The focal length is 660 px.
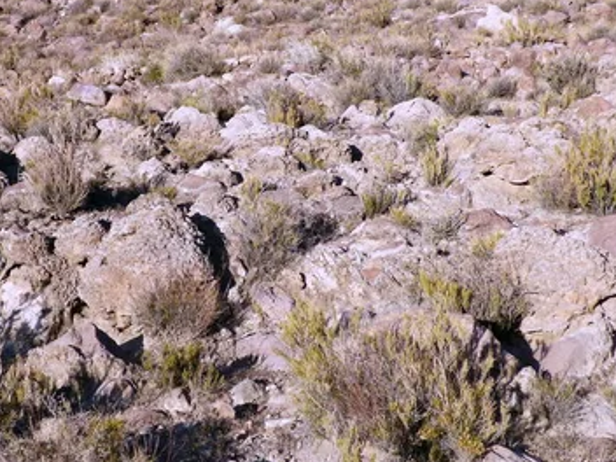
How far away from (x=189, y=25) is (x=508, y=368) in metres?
10.5

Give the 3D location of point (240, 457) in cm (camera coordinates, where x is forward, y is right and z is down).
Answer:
(316, -33, 110)

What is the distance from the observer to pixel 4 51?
1080 cm

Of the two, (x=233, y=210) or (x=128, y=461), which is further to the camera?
(x=233, y=210)

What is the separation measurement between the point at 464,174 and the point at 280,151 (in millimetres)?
1607

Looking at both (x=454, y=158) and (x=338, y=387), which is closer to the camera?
(x=338, y=387)

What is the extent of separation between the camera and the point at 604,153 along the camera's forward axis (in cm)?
508

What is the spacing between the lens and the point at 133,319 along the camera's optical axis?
412 cm

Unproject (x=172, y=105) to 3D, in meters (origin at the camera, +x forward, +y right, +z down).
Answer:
(7.81, -1.63, -1.50)

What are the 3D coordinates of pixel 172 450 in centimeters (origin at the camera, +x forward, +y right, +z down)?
(314, -66, 107)

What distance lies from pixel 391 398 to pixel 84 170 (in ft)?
12.7

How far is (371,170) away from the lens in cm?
594

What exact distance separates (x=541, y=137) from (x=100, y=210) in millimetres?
3699

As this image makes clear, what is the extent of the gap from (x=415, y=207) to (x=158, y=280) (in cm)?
219

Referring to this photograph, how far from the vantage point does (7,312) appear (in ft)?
13.6

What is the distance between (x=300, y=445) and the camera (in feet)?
10.6

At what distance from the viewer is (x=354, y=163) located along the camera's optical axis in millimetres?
6082

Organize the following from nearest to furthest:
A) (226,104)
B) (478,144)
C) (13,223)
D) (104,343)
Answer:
(104,343)
(13,223)
(478,144)
(226,104)

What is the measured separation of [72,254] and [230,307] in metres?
1.19

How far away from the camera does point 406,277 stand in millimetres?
4271

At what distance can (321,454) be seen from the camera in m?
3.19

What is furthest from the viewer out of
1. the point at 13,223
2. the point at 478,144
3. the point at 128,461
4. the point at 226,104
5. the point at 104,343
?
the point at 226,104

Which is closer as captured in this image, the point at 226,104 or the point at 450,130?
the point at 450,130
